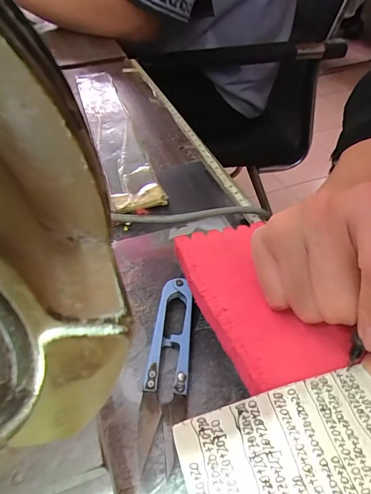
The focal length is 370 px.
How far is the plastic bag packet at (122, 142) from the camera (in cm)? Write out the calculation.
Opposite edges: (101, 72), (140, 209)
Physical size ≈ 14.4 cm
Size in the image = sqrt((140 - 101)^2 + (209 - 72)^2) = 142 px
Distance = focal length * physical size / size in the image = 370 * 14.4 / 142 = 37.5 cm
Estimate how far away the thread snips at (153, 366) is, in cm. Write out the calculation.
Opposite edges: (169, 280), (140, 476)
Physical size ≈ 10.6 cm
Size in the image = sqrt((169 - 140)^2 + (476 - 280)^2) = 198 px
Distance = focal length * physical size / size in the image = 370 * 10.6 / 198 = 19.8 cm
